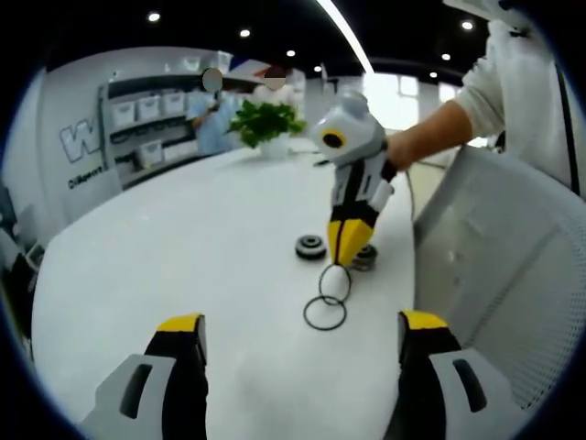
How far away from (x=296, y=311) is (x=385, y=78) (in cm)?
557.0

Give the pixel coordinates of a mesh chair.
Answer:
(513, 274)

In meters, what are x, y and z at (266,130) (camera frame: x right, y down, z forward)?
(-0.142, -0.427, 0.799)

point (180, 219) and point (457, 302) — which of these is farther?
point (180, 219)

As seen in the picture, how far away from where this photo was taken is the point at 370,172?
0.658 feet

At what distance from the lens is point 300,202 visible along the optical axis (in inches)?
16.92

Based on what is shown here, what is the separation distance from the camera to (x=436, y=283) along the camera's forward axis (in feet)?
0.658

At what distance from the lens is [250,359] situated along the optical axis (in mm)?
139

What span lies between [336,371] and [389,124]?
17.042 ft

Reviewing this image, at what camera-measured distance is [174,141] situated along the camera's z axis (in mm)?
2223

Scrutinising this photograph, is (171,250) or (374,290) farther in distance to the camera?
(171,250)

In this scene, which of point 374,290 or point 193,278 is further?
point 193,278

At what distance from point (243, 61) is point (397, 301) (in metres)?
4.264

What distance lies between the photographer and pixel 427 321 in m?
0.078

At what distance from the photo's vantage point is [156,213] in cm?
42.5

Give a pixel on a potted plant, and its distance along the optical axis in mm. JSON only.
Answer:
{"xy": [265, 119], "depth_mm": 774}

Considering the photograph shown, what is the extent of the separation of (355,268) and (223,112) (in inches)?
73.85

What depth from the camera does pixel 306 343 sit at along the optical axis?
15.5cm

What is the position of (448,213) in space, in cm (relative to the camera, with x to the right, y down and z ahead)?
(25.4, -2.1, 25.9)
